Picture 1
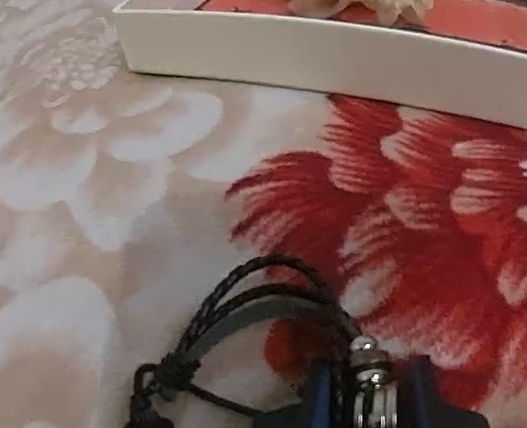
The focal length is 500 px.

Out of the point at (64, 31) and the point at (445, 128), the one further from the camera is the point at (64, 31).
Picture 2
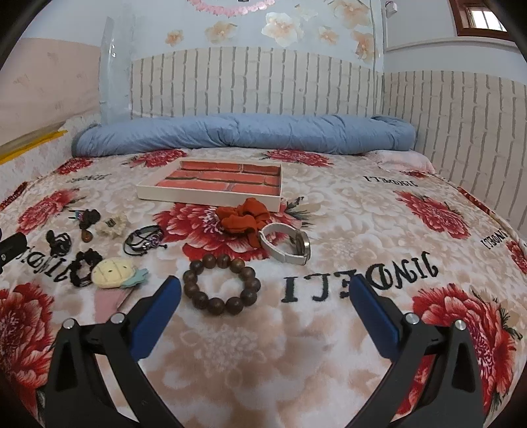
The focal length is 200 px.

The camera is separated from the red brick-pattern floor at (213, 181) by 51.5 centimeters.
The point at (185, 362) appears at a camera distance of 13.3 centimeters.
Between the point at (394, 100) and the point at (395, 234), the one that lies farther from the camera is the point at (394, 100).
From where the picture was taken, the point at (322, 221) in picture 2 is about 37.5 centimeters away.
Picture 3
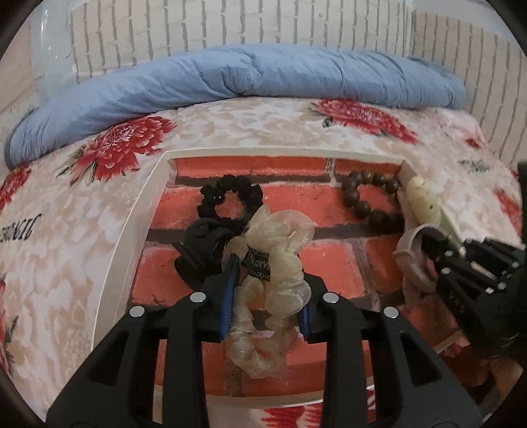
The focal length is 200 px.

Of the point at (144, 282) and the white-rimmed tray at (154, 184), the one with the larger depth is the white-rimmed tray at (154, 184).
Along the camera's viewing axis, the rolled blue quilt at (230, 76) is 41.7 centimeters out.
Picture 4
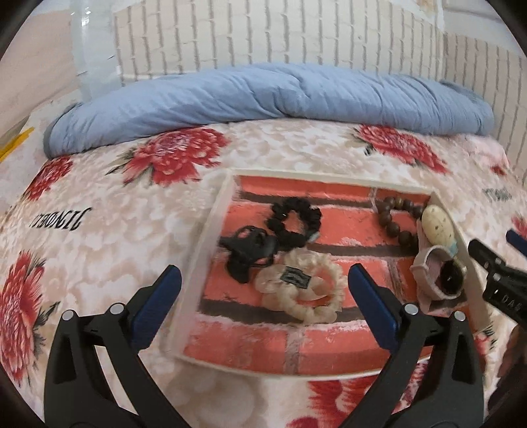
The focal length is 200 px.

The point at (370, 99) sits 47.9 centimeters from the camera.
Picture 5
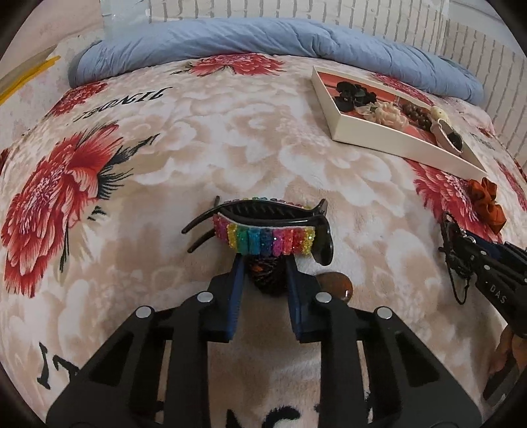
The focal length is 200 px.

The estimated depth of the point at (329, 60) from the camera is 54.9 centimeters.
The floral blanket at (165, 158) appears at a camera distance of 17.7 centimeters.
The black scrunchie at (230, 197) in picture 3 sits 21.3 centimeters from the camera.
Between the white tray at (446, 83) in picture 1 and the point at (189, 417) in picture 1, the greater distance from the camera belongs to the white tray at (446, 83) in picture 1.
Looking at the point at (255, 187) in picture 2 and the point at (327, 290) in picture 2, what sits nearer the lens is the point at (327, 290) in picture 2.
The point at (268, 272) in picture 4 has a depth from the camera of 18.4 centimeters.
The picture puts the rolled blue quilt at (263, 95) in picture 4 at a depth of 47.4 centimeters.
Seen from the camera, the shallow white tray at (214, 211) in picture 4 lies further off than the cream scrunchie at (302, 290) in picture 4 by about 5.1 centimeters.
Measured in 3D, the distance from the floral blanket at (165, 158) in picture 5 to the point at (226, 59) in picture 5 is 45.2 centimeters.
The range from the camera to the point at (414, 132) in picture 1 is 17.8 centimeters.
